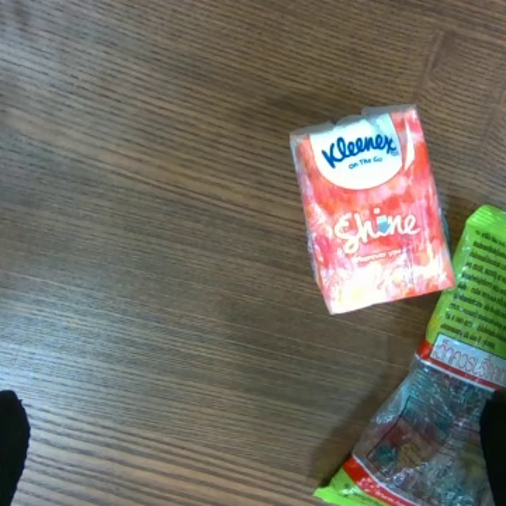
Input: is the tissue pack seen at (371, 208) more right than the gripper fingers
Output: Yes
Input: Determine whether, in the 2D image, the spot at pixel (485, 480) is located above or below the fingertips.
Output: Below
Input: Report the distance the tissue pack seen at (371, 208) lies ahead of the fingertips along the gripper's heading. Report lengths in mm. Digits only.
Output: 95
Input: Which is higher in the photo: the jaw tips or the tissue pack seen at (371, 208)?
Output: The tissue pack seen at (371, 208)
